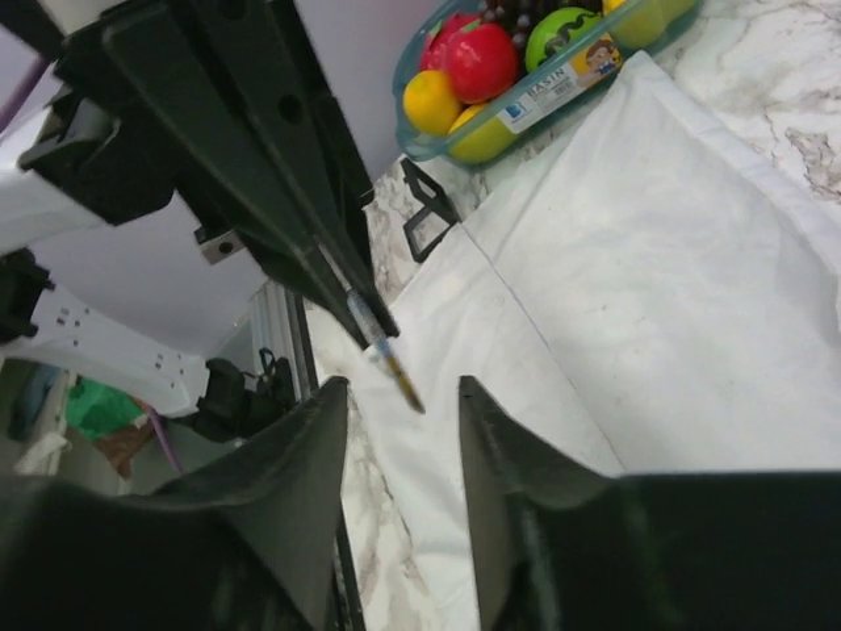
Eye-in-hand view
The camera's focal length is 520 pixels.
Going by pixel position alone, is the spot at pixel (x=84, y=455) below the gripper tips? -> yes
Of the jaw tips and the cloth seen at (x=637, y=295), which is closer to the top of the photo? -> the cloth seen at (x=637, y=295)
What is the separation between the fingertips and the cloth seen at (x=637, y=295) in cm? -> about 32.7 cm
